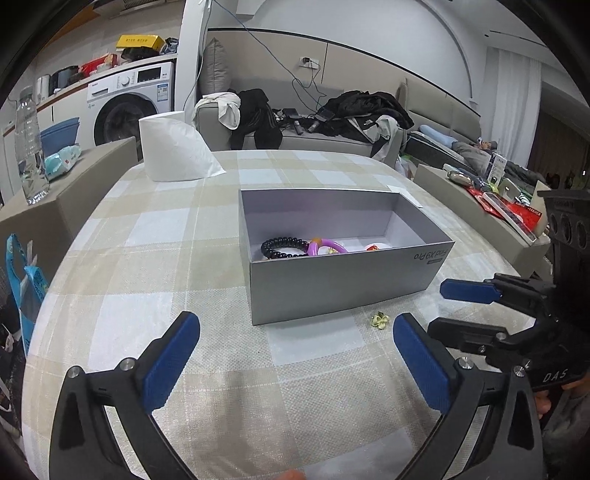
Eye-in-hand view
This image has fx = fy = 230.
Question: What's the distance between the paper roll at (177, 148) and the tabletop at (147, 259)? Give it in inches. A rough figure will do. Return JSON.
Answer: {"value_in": 9}

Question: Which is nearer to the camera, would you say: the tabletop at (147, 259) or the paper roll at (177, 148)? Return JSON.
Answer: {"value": "tabletop"}

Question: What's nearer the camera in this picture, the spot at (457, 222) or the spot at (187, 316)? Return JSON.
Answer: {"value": "spot at (187, 316)"}

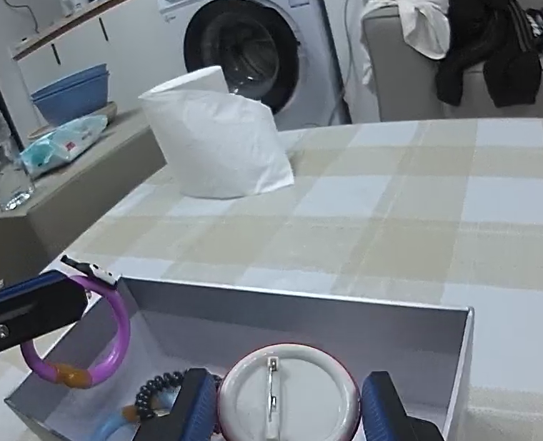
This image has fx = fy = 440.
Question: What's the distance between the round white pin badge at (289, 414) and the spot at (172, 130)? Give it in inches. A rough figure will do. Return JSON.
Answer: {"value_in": 15}

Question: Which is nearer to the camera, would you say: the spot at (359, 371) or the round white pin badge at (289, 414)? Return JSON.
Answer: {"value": "round white pin badge at (289, 414)"}

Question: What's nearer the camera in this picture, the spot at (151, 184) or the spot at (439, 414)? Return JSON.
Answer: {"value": "spot at (439, 414)"}

